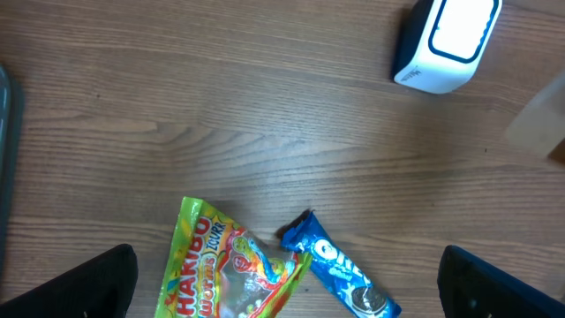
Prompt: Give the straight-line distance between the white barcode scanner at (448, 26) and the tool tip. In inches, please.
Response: about 14.7 inches

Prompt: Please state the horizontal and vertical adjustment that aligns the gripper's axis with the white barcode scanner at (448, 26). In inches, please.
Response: right 7.8 inches, up 2.6 inches

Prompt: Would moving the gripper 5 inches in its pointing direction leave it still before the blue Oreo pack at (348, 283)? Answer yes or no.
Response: yes

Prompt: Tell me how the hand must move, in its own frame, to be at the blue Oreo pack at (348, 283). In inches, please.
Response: right 3.1 inches, down 8.6 inches, forward 7.0 inches

